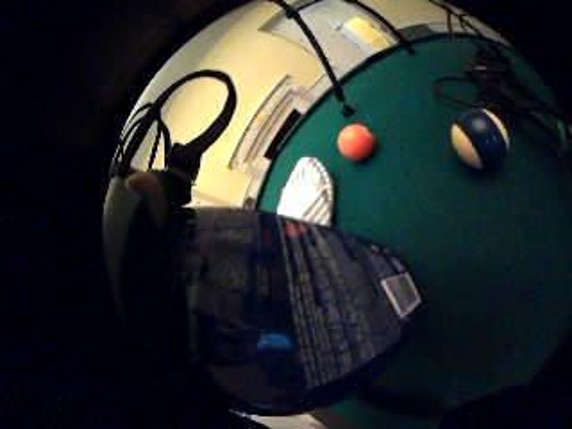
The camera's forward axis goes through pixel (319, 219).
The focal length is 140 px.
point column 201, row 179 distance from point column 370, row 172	349.2 centimeters
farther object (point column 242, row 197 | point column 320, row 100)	Point column 242, row 197
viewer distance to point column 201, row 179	226.8 centimeters
